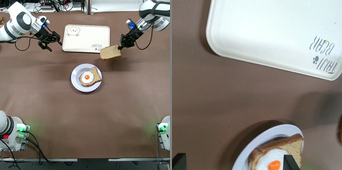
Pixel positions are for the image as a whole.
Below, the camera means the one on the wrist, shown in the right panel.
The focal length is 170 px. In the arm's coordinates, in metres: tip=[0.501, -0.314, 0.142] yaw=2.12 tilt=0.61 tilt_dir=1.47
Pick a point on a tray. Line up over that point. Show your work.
Tray: pixel (278, 35)
Going straight down, the gripper lands at: (196, 106)
Offset right in the picture ≈ 0.167 m
Offset up in the picture ≈ 0.104 m
Picture right, in the arm's axes = (cos(yaw), sin(yaw)) = (cos(2.12), sin(2.12)) = (-0.522, 0.853)
Picture up, in the arm's axes = (-sin(yaw), cos(yaw)) = (-0.853, -0.522)
Move = offset right × picture right + offset up × picture up = 0.167 × (-0.522, 0.853) + 0.104 × (-0.853, -0.522) = (-0.176, 0.088) m
New position = tip + move = (0.501, -0.314) + (-0.176, 0.088) = (0.325, -0.226) m
Length of the move = √((-0.176)² + 0.088²) = 0.197 m
Lined up before moving (within 0.02 m)? 0.197 ≥ 0.02, so no
